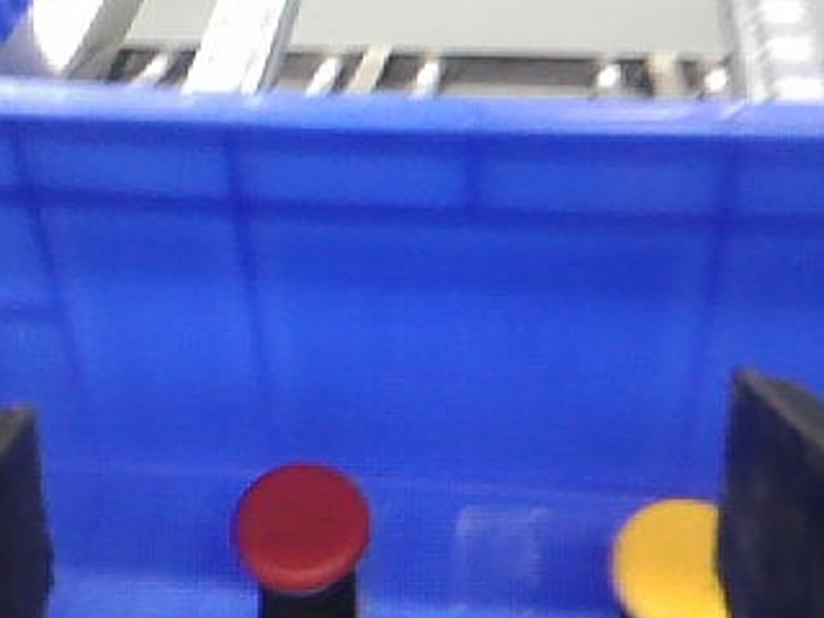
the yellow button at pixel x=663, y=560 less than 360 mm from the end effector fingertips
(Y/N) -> Y
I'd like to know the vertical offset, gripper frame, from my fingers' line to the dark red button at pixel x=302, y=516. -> Down 153 mm
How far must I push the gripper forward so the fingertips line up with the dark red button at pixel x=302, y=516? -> 198 mm
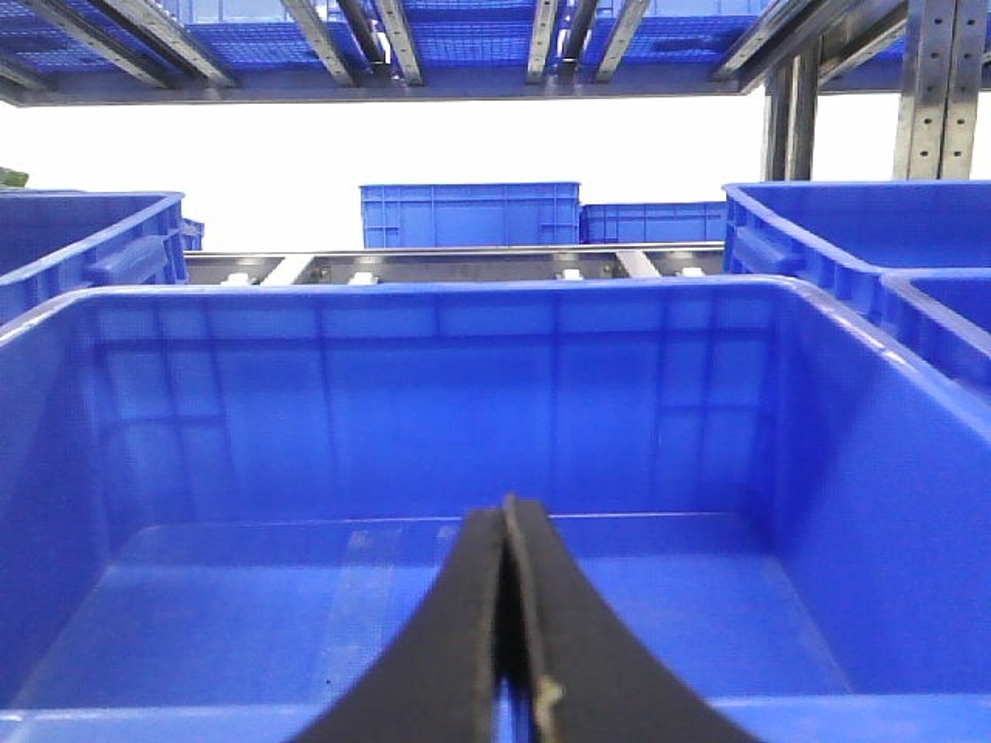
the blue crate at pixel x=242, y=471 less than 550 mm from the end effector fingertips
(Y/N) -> Y
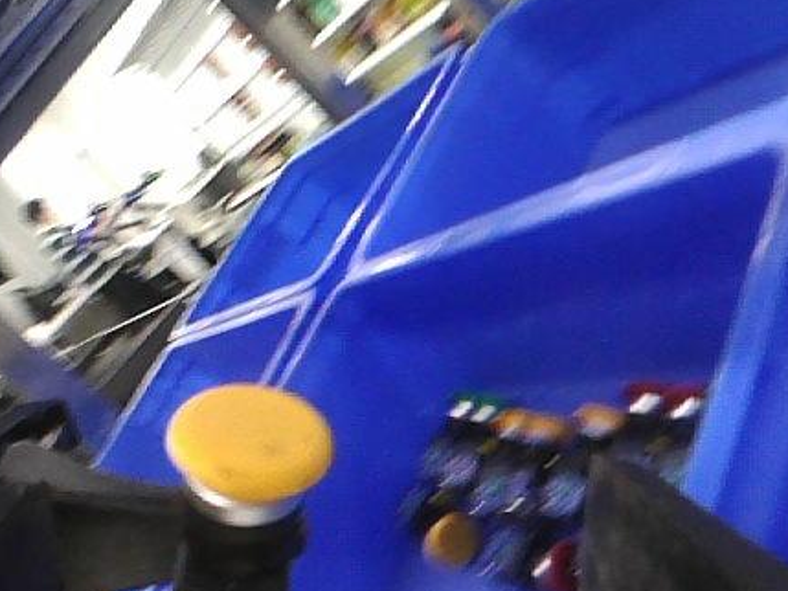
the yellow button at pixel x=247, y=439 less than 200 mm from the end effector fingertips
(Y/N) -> Y
